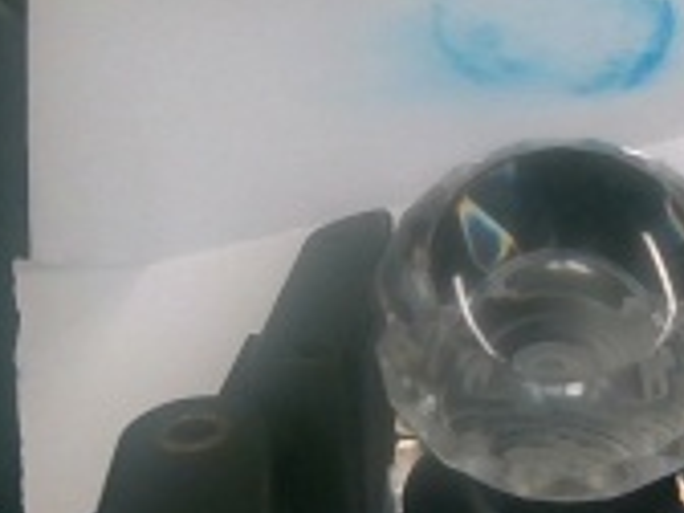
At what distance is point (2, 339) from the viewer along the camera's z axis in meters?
0.19

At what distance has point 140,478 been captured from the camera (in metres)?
0.07

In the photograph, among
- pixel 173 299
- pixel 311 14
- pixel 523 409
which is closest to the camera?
pixel 523 409

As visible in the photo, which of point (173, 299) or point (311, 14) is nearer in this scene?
point (173, 299)

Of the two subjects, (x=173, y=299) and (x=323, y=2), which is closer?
(x=173, y=299)

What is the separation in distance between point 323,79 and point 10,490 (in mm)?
97

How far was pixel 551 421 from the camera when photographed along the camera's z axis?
78 mm

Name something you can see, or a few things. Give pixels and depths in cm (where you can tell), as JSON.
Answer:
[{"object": "small white paper", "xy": [160, 327], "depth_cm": 15.4}, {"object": "stamp", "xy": [563, 311]}]

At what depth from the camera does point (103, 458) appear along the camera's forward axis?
0.471 feet

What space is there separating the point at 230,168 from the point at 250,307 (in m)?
0.03

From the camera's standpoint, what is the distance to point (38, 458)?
0.14 m

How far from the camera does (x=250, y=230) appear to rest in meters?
0.16

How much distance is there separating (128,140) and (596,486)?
0.12m

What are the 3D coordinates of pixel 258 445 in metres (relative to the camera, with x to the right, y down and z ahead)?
(-0.006, 0.015, 0.072)

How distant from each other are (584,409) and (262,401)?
2.8 centimetres

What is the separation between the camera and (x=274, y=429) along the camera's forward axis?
0.08m

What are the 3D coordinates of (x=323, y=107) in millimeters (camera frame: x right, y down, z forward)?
(-3, -28, 172)

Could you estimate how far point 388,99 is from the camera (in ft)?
0.56
